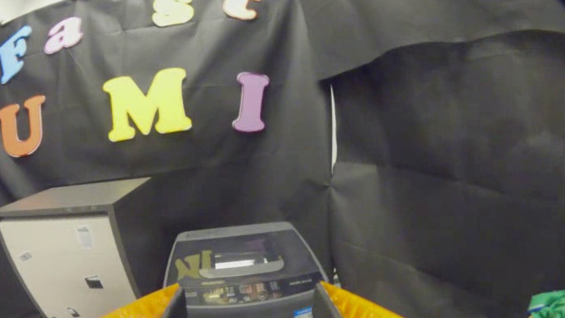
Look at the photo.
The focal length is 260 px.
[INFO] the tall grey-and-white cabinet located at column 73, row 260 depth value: 15.2 inches
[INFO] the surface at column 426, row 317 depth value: 22.4 inches
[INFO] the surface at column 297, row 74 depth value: 35.2 inches
